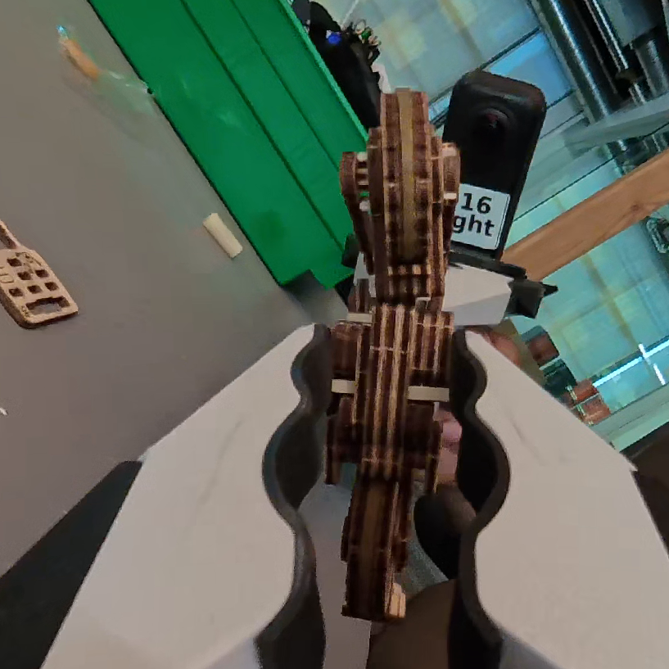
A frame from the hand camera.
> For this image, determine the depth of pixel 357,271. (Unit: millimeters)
Approximately 242 millimeters.
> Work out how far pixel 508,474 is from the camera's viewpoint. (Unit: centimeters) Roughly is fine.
I'd estimate 9 centimeters.
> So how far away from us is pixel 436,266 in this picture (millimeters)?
Depth: 141 millimeters.
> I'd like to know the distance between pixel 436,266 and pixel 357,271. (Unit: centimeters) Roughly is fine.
Around 10 centimeters.
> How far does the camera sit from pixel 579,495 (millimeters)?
Approximately 84 millimeters.
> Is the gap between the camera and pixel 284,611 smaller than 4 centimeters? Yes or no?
No
